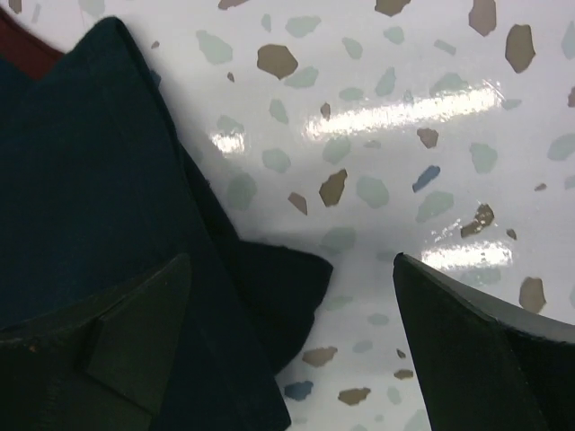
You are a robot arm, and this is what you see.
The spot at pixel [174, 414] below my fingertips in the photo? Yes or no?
Yes.
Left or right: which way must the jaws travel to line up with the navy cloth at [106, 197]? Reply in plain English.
Left, no doubt.
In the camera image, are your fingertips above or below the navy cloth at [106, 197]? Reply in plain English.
The fingertips appear below the navy cloth at [106, 197] in the camera image.
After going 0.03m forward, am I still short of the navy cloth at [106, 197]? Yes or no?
yes
